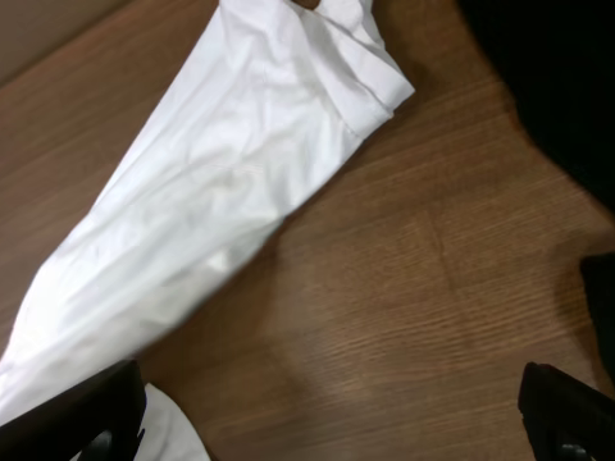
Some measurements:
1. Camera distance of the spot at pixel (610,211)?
23 cm.
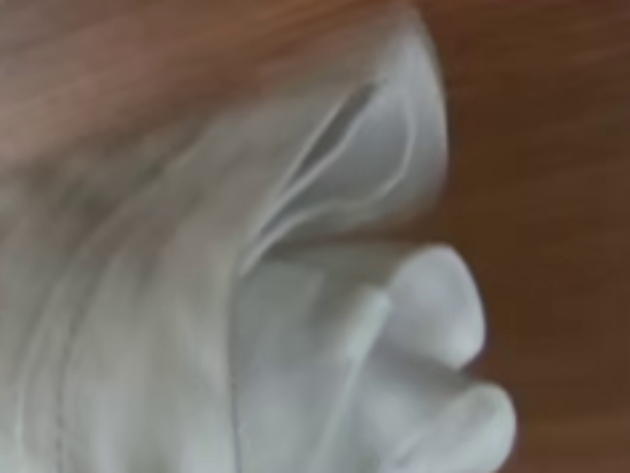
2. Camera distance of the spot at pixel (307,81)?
24 cm.
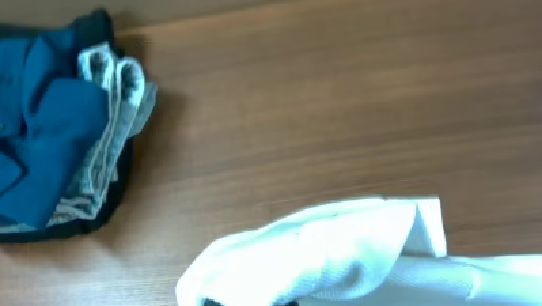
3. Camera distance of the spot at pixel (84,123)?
41 cm.
